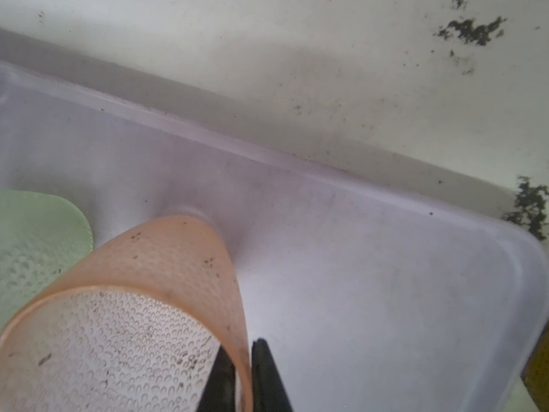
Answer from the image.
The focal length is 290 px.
- Which of these is nearer to the robot's fingertips: the tray seen at (x=398, y=290) or the frosted tumbler seen at (x=103, y=360)? Use a full sentence.
- Looking at the tray seen at (x=398, y=290) and the frosted tumbler seen at (x=103, y=360), the one closer to the robot's fingers is the frosted tumbler.
